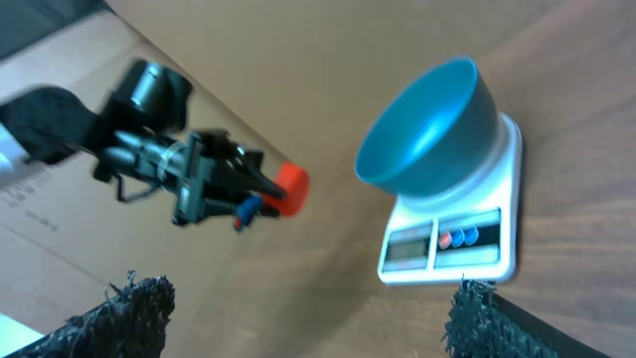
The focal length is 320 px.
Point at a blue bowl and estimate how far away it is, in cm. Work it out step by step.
Position in the image: (404, 167)
Opposite edges: (375, 185), (486, 88)
Apparent size = √((486 − 375)² + (185 − 88)²) = 147 px
Physical size ≈ 13.7 cm
Distance from the camera = focal length × physical size / apparent size = 320 × 13.7 / 147 = 29.8 cm
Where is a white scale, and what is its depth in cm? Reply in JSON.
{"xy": [449, 244], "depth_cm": 31.2}
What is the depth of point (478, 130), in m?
0.293
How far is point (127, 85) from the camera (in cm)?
34.3
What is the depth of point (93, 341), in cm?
6.2
